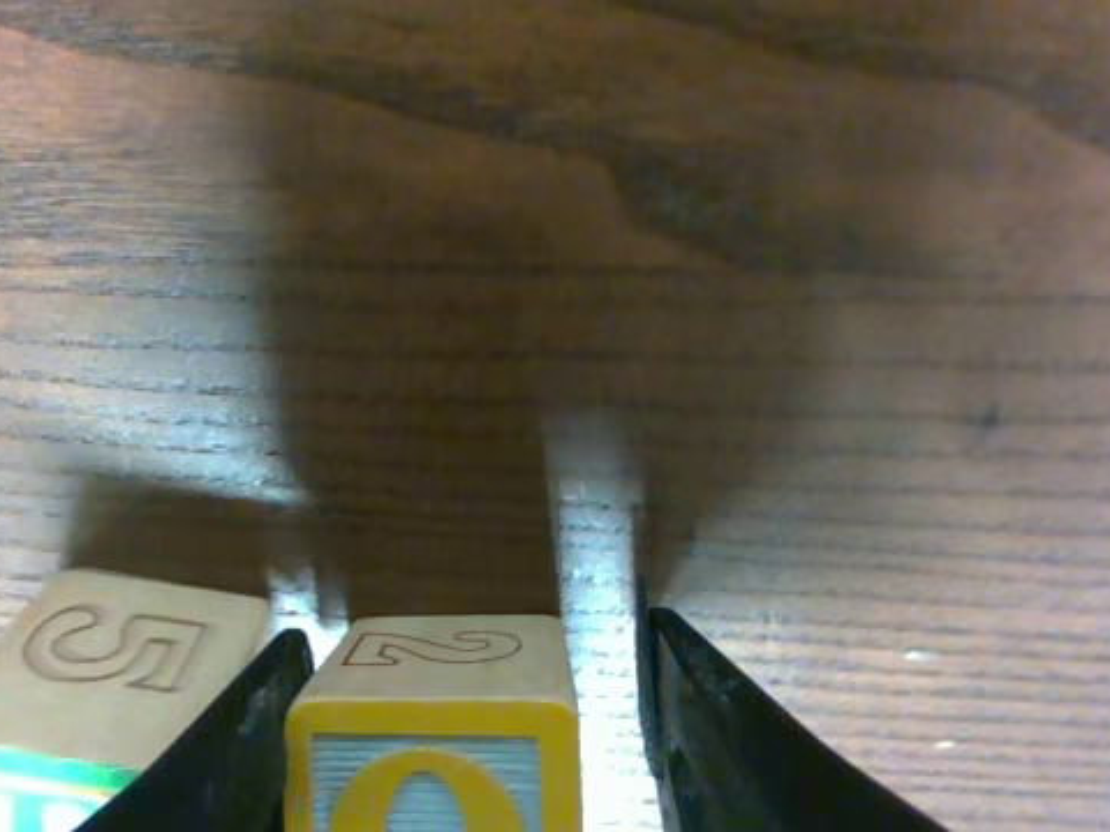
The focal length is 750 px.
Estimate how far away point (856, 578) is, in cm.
9.9
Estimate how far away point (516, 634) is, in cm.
9.5
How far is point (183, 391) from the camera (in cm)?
9.2
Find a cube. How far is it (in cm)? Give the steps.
Position in the image: (433, 726)
Edges: (287, 723), (576, 723)
Size in the image = 576 - 287 = 289 px
True size ≈ 3.0 cm
Distance from the camera = focal length * true size / size in the image = 750 * 3.0 / 289 = 7.8 cm
